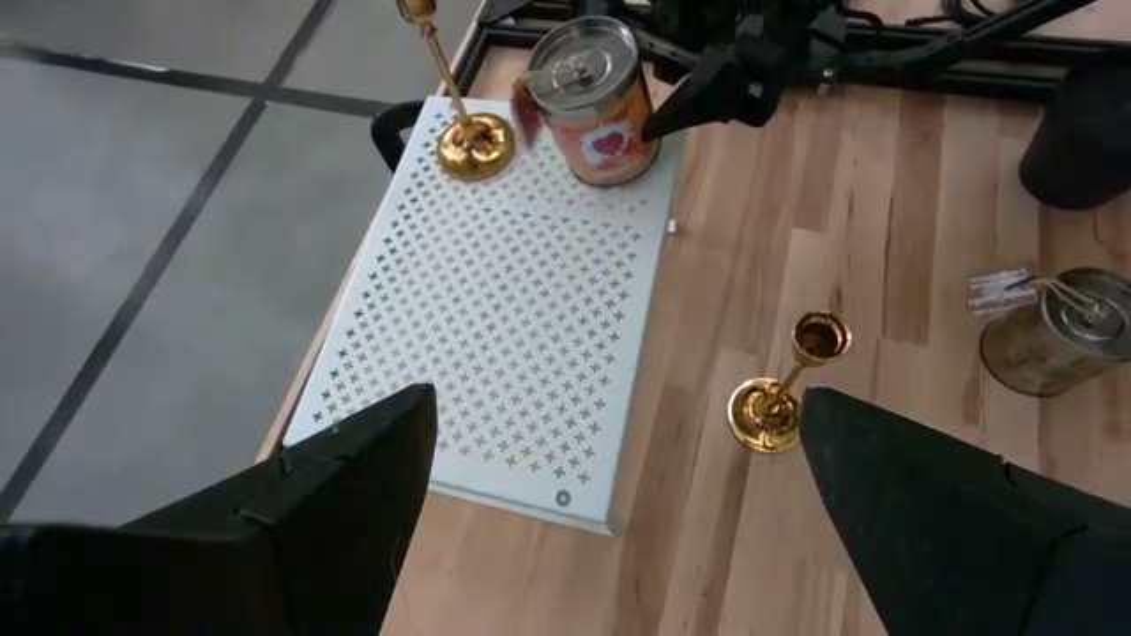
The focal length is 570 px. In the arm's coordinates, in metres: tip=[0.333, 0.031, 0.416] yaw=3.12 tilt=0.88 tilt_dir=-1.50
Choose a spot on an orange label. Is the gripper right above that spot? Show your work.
Orange label: at (607, 142)
Going straight down, the gripper lands at: (638, 600)
Gap right in the image ≈ -0.005 m
Gap up in the image ≈ 0.264 m
Image right, in the arm's axes = (cos(yaw), sin(yaw)) = (cos(3.12), sin(3.12)) = (-1.000, 0.022)
Image up, in the arm's axes = (-sin(yaw), cos(yaw)) = (-0.022, -1.000)
Move = gap right × image right + gap up × image up = -0.005 × (-1.000, 0.022) + 0.264 × (-0.022, -1.000) = (-0.001, -0.264) m
New position = tip + move = (0.333, 0.031) + (-0.001, -0.264) = (0.332, -0.233) m
Distance to move = √((-0.001)² + (-0.264)²) = 0.264 m
Lined up (within 0.02 m)? 0.264 ≥ 0.02, so no
